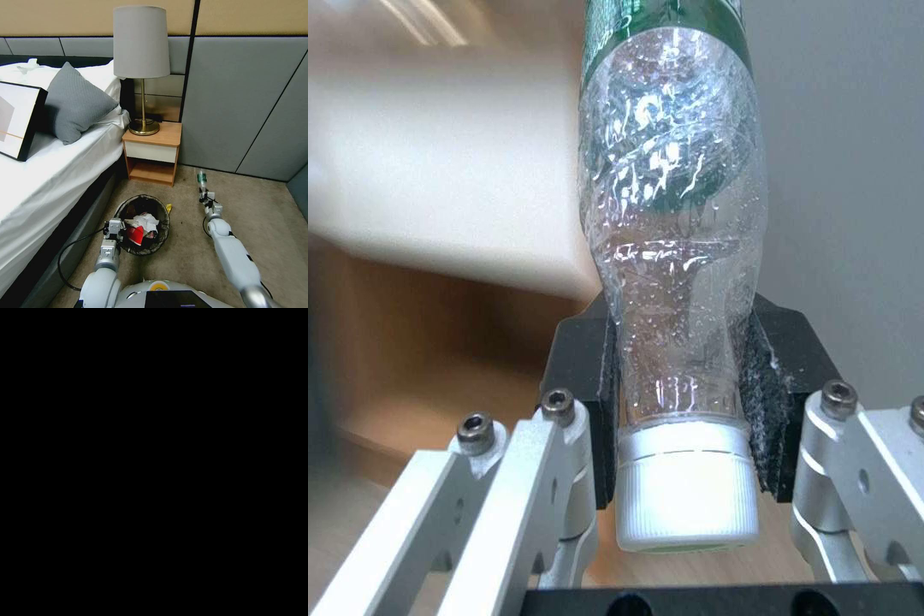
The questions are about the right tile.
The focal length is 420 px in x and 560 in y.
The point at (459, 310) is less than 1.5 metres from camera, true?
Yes

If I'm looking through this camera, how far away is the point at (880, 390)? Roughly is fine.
56 centimetres

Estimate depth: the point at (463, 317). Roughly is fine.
62 centimetres

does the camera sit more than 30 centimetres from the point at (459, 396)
Yes

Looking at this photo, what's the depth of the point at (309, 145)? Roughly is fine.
45 centimetres

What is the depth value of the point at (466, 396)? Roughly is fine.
55 centimetres

